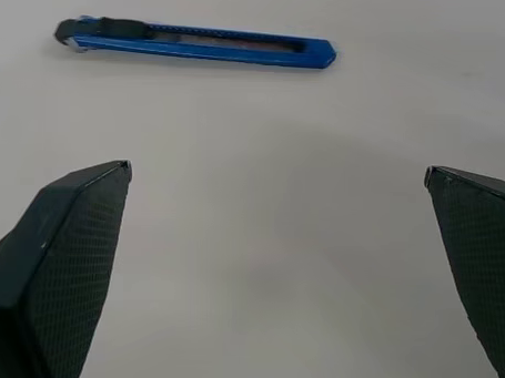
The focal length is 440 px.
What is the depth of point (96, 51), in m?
0.193
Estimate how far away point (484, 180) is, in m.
0.087
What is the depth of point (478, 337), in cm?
8.0
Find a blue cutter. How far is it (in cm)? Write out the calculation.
Pixel: (197, 44)
Endpoints: (54, 31), (336, 52)
Apparent size = √((336 - 54)² + (52 - 31)²) = 283 px
Physical size ≈ 12.1 cm
Distance from the camera = focal length × physical size / apparent size = 440 × 12.1 / 283 = 18.8 cm
